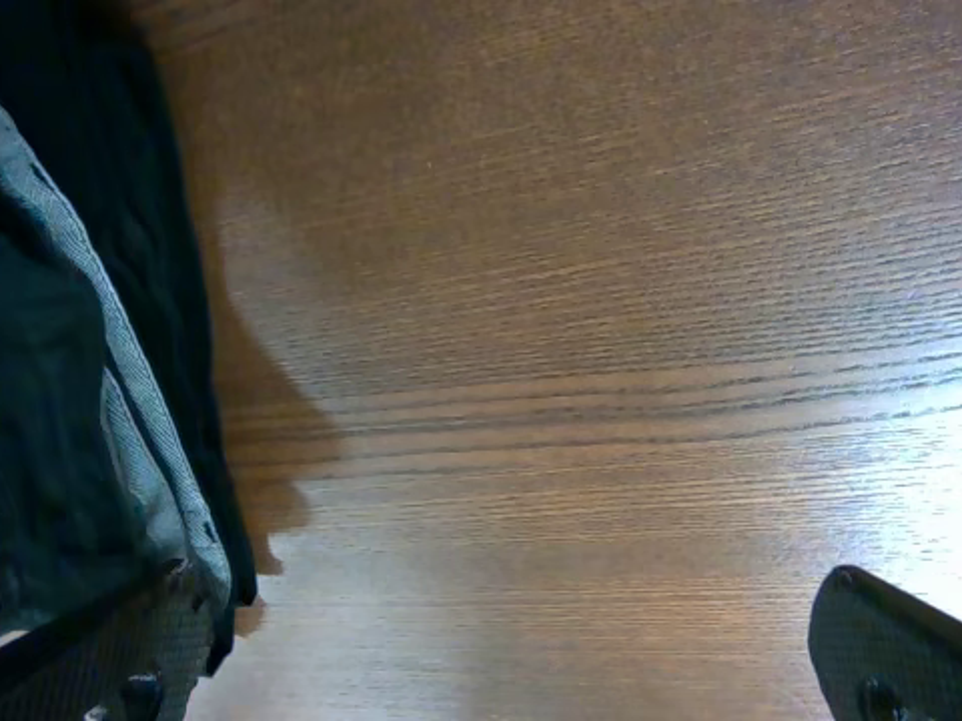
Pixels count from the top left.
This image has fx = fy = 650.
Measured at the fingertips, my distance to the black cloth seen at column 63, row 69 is 246 millimetres.
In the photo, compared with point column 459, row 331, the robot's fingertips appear lower.
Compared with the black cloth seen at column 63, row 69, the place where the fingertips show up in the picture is lower.
